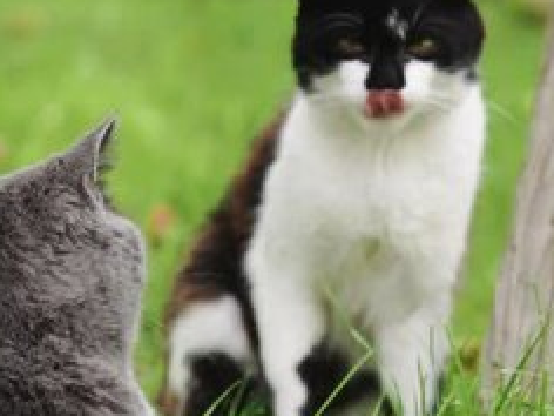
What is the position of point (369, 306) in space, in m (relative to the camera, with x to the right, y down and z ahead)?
(0.18, 0.20, 3.39)

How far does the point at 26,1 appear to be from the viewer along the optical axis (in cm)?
793

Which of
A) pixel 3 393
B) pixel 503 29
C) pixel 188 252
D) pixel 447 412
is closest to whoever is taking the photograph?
pixel 3 393

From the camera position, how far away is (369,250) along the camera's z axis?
3.30 m

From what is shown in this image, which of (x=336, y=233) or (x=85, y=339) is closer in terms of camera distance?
(x=85, y=339)

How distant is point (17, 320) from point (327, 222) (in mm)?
826

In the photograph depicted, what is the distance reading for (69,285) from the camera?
2660mm

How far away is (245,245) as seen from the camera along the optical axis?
3.46 m

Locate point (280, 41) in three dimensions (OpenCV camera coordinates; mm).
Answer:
(13, -706, 7273)

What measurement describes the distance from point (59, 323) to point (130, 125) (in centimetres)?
323

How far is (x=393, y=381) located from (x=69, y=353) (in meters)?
0.90

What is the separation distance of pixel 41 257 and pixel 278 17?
17.0ft

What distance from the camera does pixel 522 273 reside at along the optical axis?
10.1ft

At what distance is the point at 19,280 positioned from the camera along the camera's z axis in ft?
8.62

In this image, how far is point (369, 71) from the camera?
3.13m

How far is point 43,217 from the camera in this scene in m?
2.67

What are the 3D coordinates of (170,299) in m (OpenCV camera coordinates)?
(-0.23, 0.20, 3.66)

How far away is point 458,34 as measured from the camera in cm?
321

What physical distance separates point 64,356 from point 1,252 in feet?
0.62

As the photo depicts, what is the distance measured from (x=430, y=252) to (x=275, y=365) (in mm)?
376

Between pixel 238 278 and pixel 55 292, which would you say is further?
pixel 238 278

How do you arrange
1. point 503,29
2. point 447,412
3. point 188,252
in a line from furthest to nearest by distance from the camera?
point 503,29
point 188,252
point 447,412
